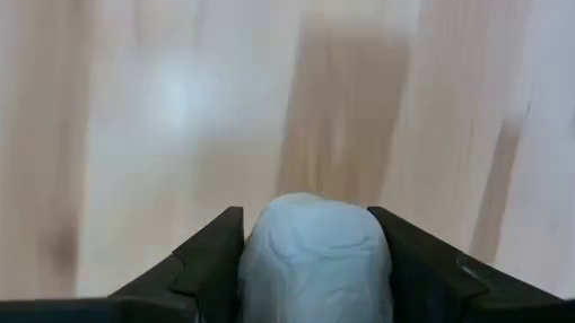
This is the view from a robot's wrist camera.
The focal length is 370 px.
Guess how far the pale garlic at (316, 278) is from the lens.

79 mm

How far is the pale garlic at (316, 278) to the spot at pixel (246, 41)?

108 mm

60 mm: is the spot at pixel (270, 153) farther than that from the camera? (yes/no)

yes

